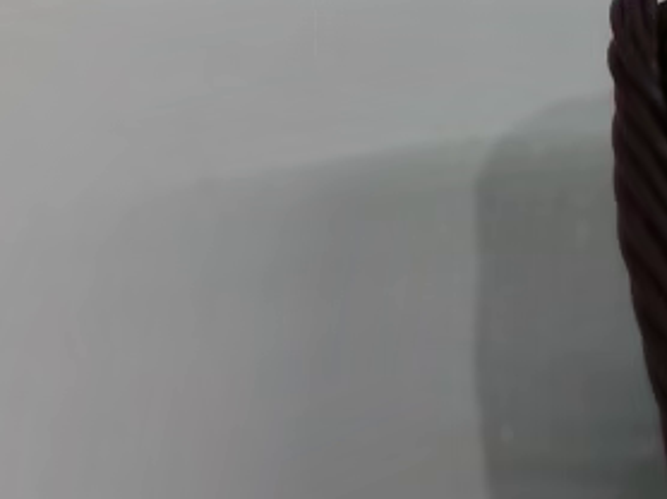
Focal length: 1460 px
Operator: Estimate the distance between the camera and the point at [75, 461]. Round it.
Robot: 34 centimeters
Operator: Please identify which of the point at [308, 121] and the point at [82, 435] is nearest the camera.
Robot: The point at [82, 435]
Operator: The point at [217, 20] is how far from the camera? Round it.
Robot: 41 centimeters
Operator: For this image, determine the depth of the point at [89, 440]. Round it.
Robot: 34 centimeters
